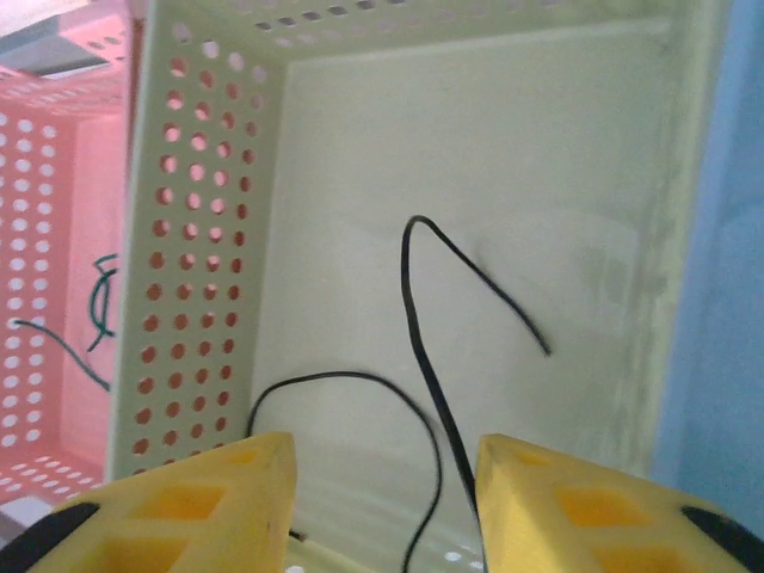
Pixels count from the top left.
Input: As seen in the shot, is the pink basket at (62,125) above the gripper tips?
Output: Yes.
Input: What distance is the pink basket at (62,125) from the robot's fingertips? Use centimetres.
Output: It measures 39.5 cm.
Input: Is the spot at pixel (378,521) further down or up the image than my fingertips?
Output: The spot at pixel (378,521) is further down in the image.
